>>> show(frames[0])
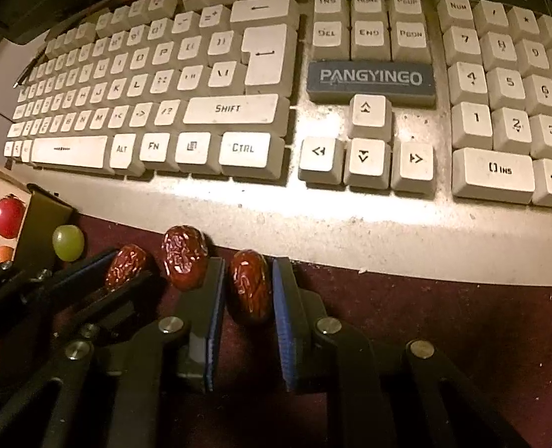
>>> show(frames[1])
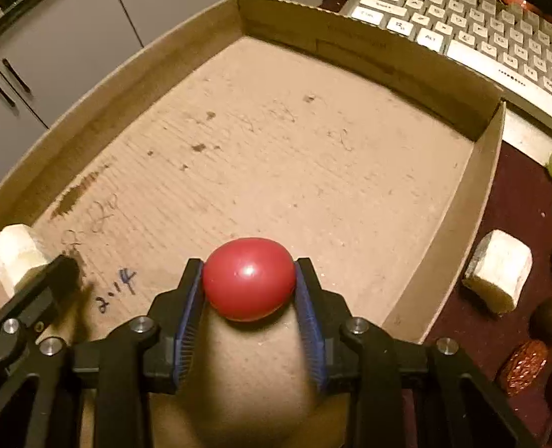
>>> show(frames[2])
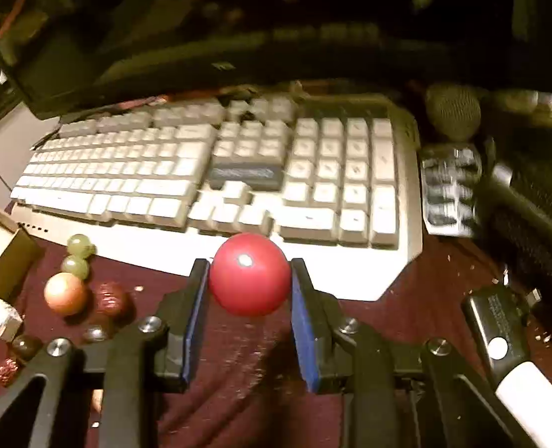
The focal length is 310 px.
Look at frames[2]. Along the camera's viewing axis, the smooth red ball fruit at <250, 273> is 0.105 meters out.
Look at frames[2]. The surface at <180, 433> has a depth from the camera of 0.132 meters.
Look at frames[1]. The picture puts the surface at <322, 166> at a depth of 0.153 meters.
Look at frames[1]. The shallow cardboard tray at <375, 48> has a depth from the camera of 0.157 meters.
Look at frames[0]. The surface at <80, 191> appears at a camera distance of 0.177 meters.
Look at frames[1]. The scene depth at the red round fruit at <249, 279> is 0.100 meters.
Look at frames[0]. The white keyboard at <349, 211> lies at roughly 0.123 meters from the camera.
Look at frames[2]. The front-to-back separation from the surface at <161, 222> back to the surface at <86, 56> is 0.037 meters.
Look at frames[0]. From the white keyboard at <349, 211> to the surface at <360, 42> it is 0.072 meters.
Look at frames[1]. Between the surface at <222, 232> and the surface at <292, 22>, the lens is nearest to the surface at <222, 232>.
